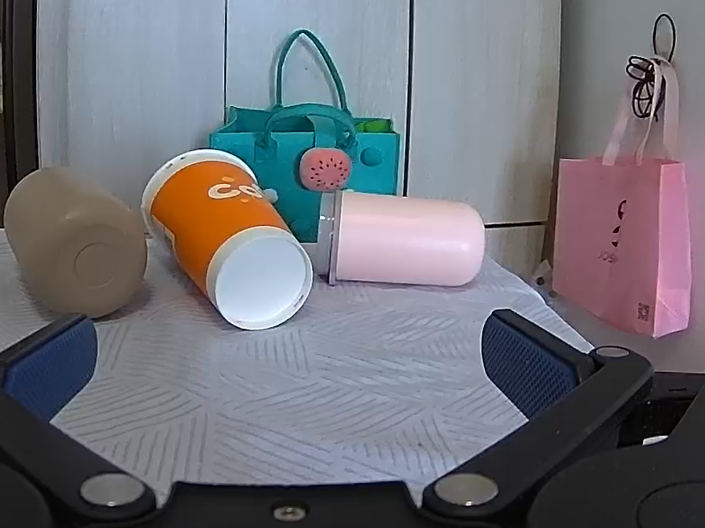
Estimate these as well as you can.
Any idea how wide the pink tumbler @ [398, 239] is? [metres] Number only.
0.058

When you look at this picture and think about how far things are from the camera, which would you say is nearer, the pink tumbler @ [398, 239] or the teal bag?
pink tumbler

For a two-finger grasp, how wide is the orange cup? [metres] Number only.
0.065

From where this photo was taken, how far away is the brown tumbler @ [76, 243]? [metres] Number only.
0.307

